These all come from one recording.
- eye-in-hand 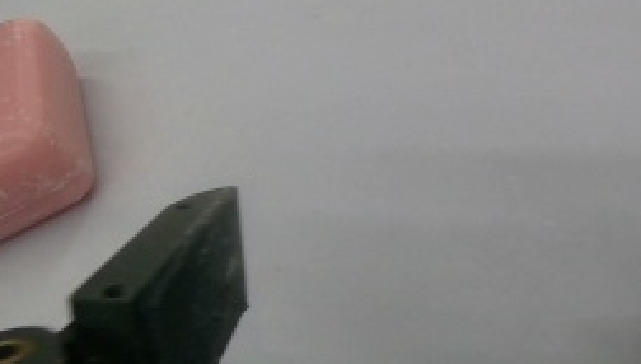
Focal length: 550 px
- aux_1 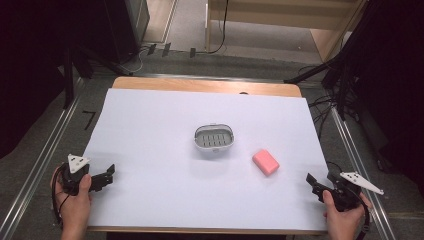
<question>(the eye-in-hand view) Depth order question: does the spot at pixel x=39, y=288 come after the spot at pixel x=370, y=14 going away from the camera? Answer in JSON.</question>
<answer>{"result": false}</answer>
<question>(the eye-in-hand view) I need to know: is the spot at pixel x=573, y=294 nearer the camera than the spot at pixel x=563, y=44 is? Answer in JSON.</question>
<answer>{"result": true}</answer>
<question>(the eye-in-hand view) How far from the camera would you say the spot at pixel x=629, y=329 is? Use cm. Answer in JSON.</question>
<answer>{"result_cm": 10.5}</answer>
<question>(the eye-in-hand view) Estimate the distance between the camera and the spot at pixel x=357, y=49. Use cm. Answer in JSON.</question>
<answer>{"result_cm": 18.5}</answer>
